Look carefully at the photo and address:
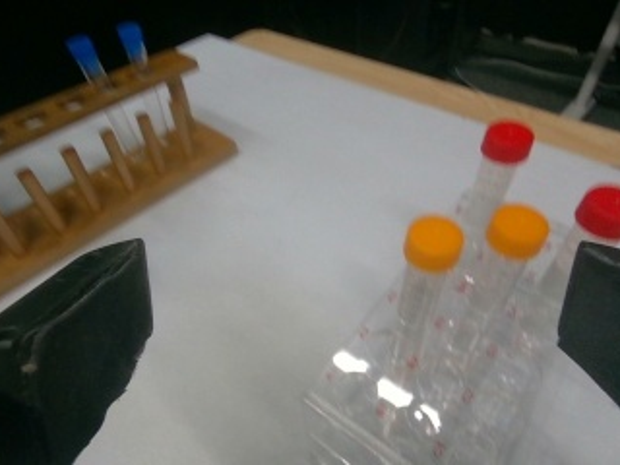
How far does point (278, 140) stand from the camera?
418 millimetres

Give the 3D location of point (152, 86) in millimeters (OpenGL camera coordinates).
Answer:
(-128, 119, -341)

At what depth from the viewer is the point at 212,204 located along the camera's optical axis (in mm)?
356

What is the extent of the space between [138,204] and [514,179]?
12.49 inches

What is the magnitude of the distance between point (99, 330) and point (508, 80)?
202.3 cm

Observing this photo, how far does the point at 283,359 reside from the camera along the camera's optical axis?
0.833ft

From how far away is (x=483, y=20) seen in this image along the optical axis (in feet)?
6.439

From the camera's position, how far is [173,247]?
0.323 m

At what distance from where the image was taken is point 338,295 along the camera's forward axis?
284 millimetres

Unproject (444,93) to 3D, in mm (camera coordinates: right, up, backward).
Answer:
(162, 167, -504)

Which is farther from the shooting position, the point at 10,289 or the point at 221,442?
the point at 10,289

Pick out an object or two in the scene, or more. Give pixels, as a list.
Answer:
- clear plastic rack (442, 386)

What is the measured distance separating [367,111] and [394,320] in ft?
1.016

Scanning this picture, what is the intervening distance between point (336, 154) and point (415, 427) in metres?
0.282

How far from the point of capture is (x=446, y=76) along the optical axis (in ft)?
5.733

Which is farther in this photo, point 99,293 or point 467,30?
point 467,30

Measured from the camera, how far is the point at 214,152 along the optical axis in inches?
15.10

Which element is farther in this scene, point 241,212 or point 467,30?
point 467,30
